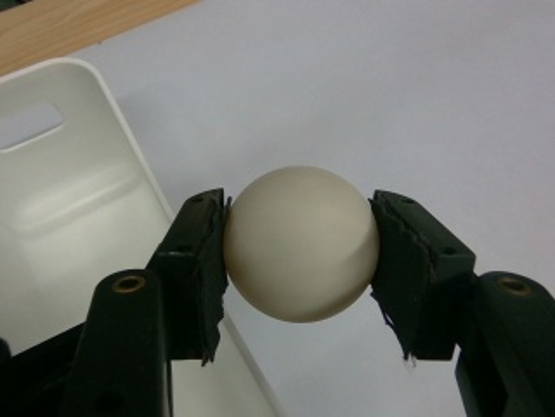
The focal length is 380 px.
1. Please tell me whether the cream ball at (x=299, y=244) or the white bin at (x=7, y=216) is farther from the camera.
white bin
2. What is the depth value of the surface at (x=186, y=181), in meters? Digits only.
0.263
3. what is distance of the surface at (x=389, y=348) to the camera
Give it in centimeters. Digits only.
23.4
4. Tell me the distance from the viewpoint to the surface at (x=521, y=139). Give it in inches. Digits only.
11.7
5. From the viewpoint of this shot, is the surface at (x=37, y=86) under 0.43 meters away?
yep
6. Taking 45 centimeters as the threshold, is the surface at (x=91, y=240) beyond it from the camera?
nope
